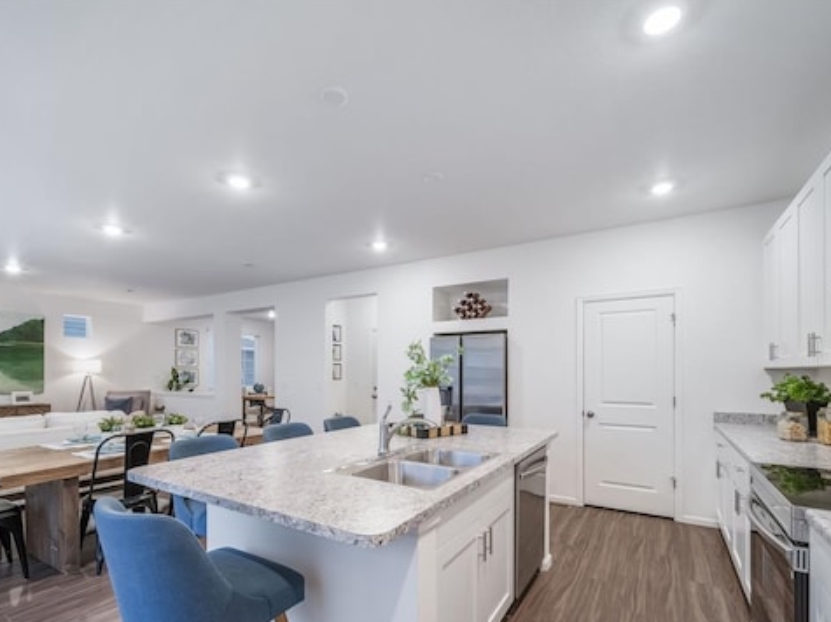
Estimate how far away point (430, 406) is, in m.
2.912
